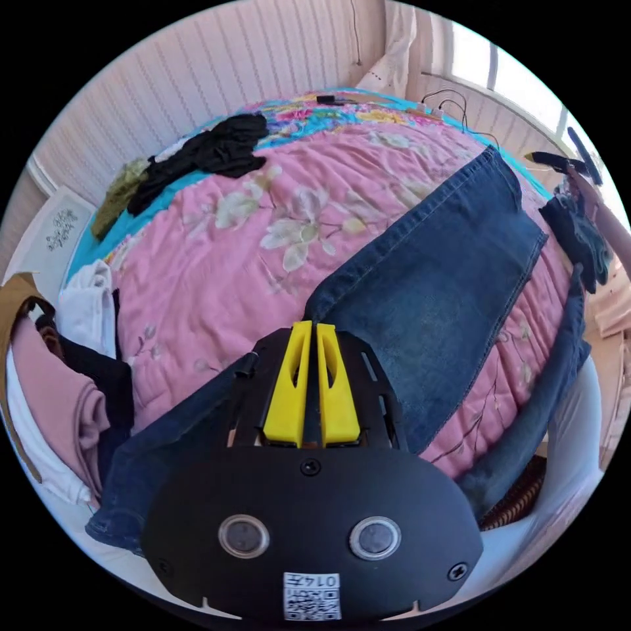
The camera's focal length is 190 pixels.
Q1. What's the distance to point <425, 181> from the camera position? No need to be exact. Reply in plain English.
A1. The camera's distance to point <425, 181> comes out to 30 cm.

Q2. If I'm looking through this camera, how far away is point <234, 355>? No need to be exact. Reply in plain English.
A2. The camera sees point <234, 355> at a depth of 22 cm.

Q3. Relative to the camera, is point <352, 188> farther off than point <227, 311>?
A3. Yes

Q4. Work out how far point <290, 169> is from the camera's viewpoint. No need to be exact. Reply in plain English.
A4. From the viewpoint of this photo, point <290, 169> is 32 cm away.

Q5. From where this photo was taken, how far away is point <175, 334>? No need to be exact. Reply in plain English.
A5. Measured from the camera, point <175, 334> is 24 cm away.

